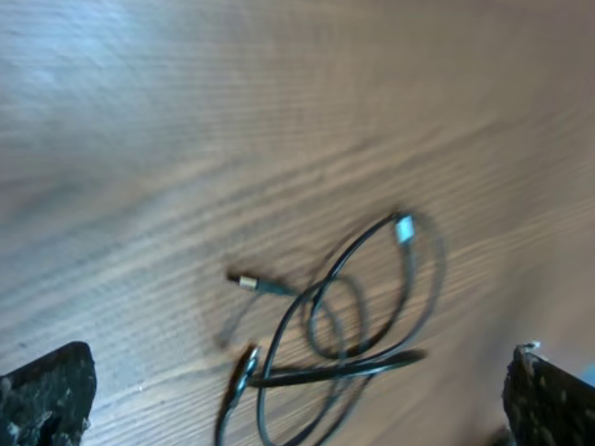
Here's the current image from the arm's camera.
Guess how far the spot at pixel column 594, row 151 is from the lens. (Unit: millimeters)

Looks like 521 mm.

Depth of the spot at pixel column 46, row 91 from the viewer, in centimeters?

Around 16.7 cm.

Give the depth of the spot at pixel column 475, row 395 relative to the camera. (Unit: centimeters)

Roughly 53.8 cm.

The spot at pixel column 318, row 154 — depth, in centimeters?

It's about 25.9 cm away.

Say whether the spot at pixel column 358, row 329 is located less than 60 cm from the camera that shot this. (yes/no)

Yes.

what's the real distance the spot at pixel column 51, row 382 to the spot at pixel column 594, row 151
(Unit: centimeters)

Best guess: 62.2 cm.

